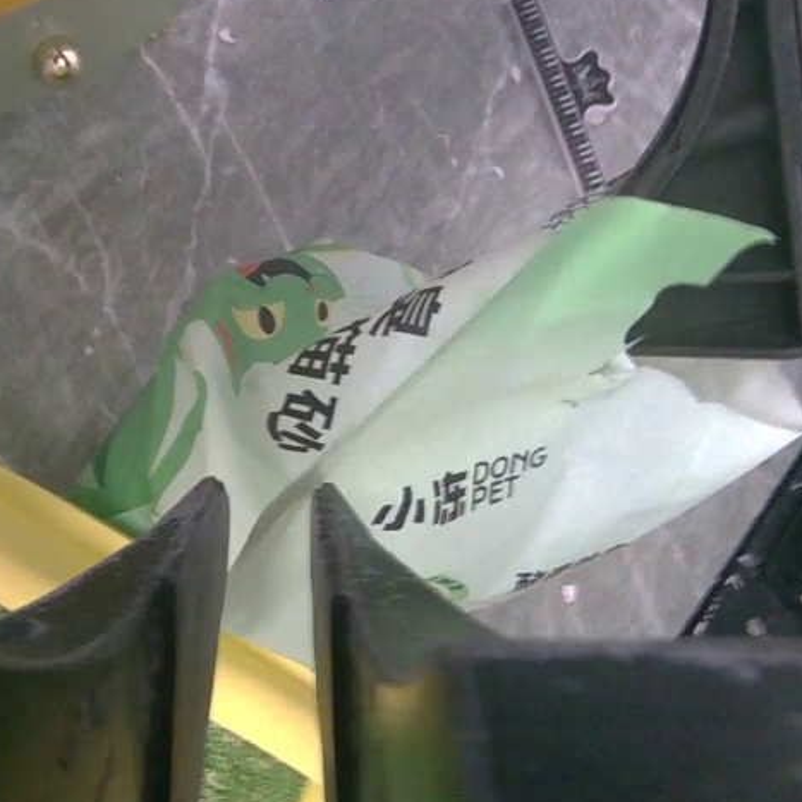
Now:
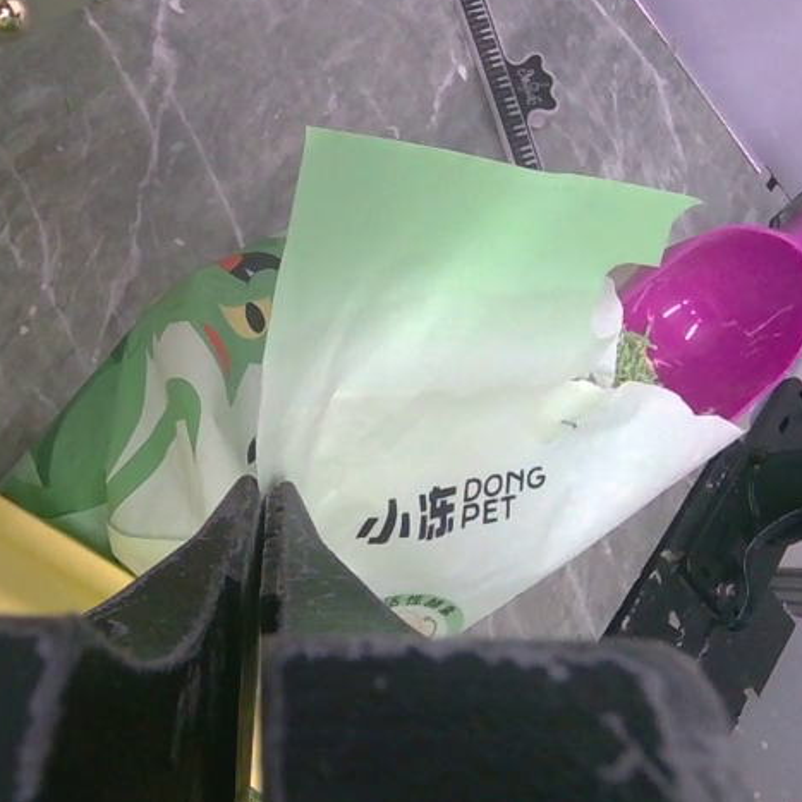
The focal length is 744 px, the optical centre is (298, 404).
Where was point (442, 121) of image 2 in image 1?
[494, 124]
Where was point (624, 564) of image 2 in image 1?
[697, 568]
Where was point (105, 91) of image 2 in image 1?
[160, 123]
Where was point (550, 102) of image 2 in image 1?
[607, 97]
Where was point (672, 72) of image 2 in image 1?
hidden
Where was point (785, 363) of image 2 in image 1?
moved
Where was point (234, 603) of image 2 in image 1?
on the gripper
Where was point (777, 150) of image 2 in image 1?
out of view
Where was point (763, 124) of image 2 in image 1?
out of view
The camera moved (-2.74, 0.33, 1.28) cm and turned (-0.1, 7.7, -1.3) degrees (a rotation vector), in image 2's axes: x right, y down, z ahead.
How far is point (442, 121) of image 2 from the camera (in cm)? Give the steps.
In image 1: (494, 124)
Lens distortion: small
With the camera's turn undone = (494, 124) rotated by (0.1, -7.7, 1.3) degrees = (396, 133)
Parallax in x = 396 - 442 = -46 px
Pixels from centre = 396 - 298 = 98 px
Depth = (focal length * move right - pixels from centre * move ahead) / parallax = (744 * (-2.74) - 98 * 1.28) / (-46) = (-2038.56 - 125.44) / (-46) = -2164 / (-46) = 47.0 cm
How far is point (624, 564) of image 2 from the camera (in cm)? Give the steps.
In image 1: (697, 568)
Lens distortion: small
With the camera's turn undone = (697, 568) rotated by (0.1, -7.7, 1.3) degrees = (573, 564)
Parallax in x = 573 - 624 = -51 px
Pixels from centre = 573 - 298 = 275 px
Depth = (focal length * move right - pixels from centre * move ahead) / parallax = (744 * (-2.74) - 275 * 1.28) / (-51) = (-2038.56 - 352) / (-51) = -2390.56 / (-51) = 46.9 cm
